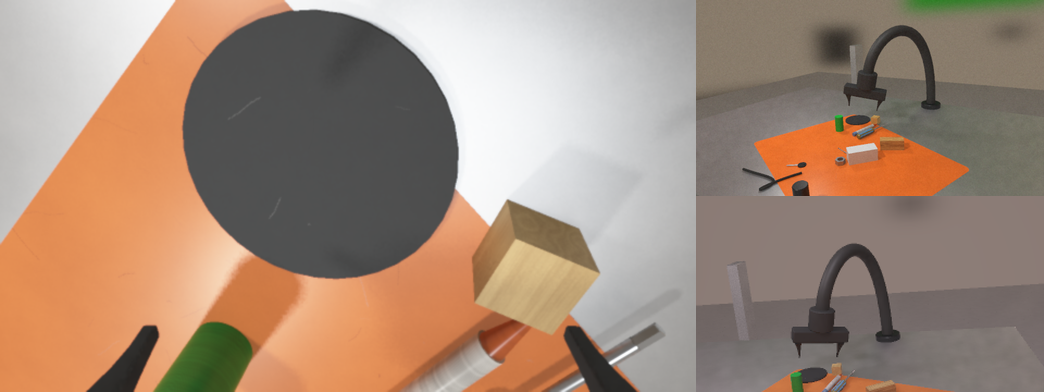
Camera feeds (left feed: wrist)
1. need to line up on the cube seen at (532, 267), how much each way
Right: 54 millimeters; up: 3 millimeters.
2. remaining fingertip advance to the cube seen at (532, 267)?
25 millimeters.
